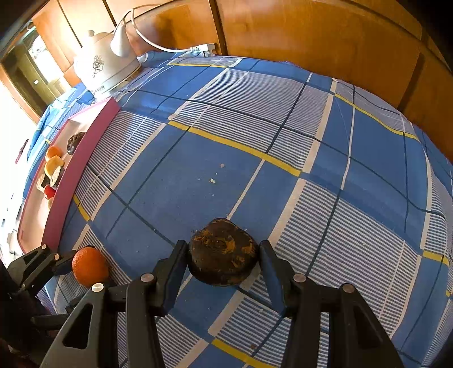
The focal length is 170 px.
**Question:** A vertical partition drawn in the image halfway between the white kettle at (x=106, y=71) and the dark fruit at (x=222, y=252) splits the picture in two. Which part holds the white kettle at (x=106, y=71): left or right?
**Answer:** left

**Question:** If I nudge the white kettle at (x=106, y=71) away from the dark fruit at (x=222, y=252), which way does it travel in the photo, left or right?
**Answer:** left

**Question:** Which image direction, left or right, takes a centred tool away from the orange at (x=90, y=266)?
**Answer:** right

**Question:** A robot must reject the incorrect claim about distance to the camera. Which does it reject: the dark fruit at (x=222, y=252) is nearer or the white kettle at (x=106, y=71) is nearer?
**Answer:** the white kettle is nearer

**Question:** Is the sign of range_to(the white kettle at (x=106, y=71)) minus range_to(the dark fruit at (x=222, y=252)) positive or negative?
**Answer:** positive

